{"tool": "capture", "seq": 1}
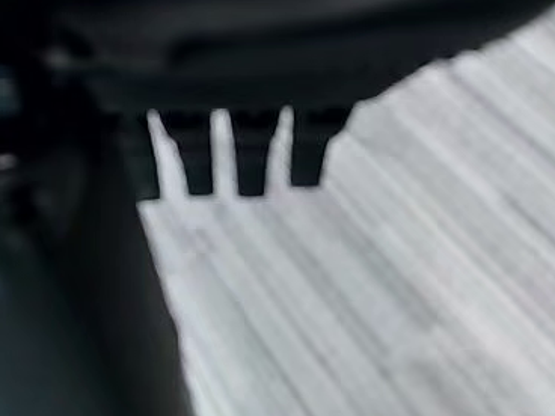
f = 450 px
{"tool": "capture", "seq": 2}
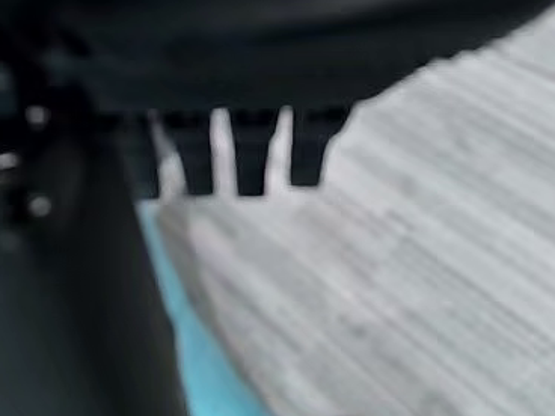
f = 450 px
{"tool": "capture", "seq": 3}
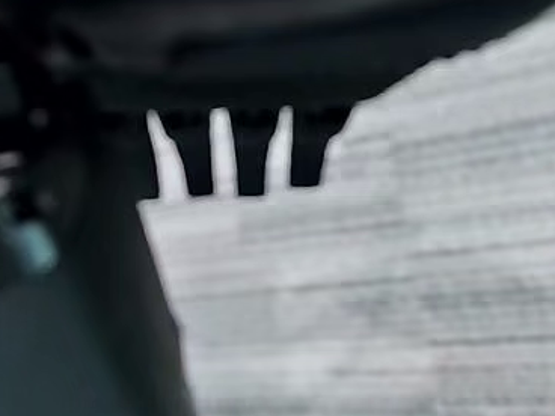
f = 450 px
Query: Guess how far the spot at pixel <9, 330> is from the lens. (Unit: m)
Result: 0.062 meters
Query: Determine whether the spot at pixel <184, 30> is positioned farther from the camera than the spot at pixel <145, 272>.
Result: no
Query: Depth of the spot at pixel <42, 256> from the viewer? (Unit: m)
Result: 0.059 meters
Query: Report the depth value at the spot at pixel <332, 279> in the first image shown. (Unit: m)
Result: 0.607 meters
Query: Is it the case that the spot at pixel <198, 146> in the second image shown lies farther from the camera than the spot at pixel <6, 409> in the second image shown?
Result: yes
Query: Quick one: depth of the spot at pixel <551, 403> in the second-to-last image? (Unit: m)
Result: 0.531 meters
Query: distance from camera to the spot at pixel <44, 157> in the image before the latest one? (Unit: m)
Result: 0.059 meters
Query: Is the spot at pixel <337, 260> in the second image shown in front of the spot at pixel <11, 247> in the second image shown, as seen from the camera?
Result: no
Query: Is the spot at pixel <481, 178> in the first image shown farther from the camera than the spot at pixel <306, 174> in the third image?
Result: yes
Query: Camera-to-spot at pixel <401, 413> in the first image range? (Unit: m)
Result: 0.547 meters
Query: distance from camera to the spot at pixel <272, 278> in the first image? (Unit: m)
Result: 0.624 meters
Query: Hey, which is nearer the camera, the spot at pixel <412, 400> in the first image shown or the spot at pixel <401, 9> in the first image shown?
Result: the spot at pixel <401, 9> in the first image shown
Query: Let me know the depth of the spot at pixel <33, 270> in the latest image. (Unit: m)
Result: 0.059 meters
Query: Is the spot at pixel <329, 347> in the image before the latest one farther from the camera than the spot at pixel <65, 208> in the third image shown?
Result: yes
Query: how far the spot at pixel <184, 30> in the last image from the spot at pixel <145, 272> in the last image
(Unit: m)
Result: 0.042 meters
